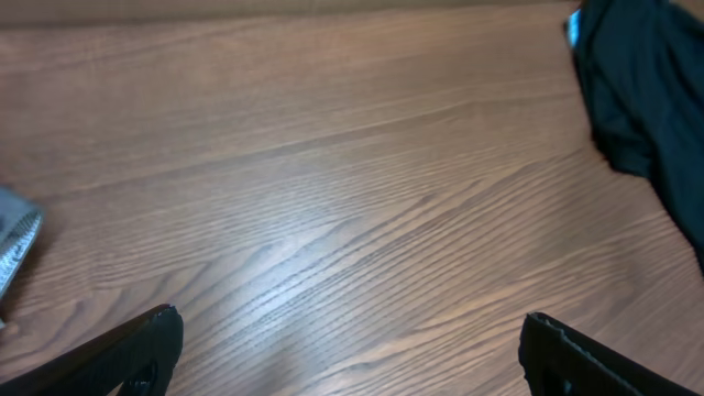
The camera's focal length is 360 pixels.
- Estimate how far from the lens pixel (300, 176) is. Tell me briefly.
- Its depth is about 14.1 inches.
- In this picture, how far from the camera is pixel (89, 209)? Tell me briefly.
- I'd estimate 11.5 inches.
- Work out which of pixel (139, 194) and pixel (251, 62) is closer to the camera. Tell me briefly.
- The nearer one is pixel (139, 194).
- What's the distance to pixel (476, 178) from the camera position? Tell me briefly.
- Pixel (476, 178) sits about 16.7 inches away.
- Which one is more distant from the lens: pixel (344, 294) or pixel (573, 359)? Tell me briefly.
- The farther one is pixel (344, 294).
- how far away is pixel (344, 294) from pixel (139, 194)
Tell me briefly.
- Somewhere around 8.0 inches.
